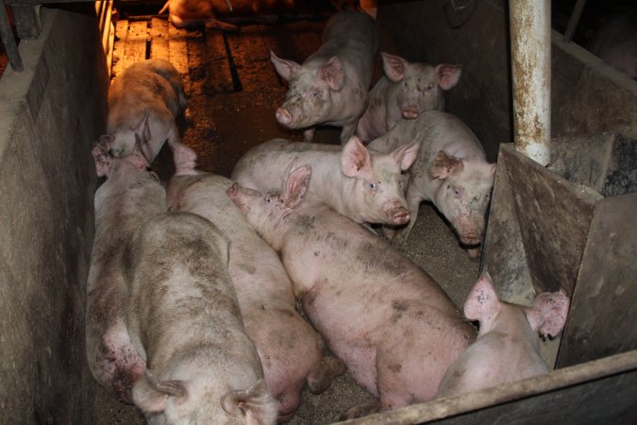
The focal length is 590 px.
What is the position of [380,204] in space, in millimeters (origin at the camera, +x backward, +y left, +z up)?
(-4078, -434, 56)

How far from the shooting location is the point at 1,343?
86.5 inches

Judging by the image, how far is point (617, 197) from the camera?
2553 mm

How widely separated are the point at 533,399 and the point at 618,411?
1.66ft

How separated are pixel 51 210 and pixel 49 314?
2.11 ft

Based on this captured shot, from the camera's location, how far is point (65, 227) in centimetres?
348

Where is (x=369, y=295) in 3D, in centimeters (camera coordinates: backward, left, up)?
(-344, -30, -48)

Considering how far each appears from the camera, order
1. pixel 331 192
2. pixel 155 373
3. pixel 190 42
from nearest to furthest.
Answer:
pixel 155 373 < pixel 331 192 < pixel 190 42

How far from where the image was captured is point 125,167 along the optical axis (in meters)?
4.38

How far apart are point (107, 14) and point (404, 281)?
20.5 ft

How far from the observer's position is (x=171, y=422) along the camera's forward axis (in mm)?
2195

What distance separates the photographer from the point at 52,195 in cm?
329

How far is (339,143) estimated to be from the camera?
6129mm

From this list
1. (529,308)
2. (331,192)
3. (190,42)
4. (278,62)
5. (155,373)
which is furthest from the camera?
(190,42)

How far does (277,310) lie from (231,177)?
1744 mm

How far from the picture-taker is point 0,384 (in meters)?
2.13

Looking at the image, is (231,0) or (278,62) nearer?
(278,62)

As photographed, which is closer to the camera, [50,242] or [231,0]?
[50,242]

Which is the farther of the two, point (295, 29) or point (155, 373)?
point (295, 29)

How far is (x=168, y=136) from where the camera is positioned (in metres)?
5.54

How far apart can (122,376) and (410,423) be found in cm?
195

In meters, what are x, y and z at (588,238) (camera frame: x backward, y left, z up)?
(-2.65, -1.22, -0.12)

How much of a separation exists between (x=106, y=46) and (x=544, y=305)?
613 centimetres
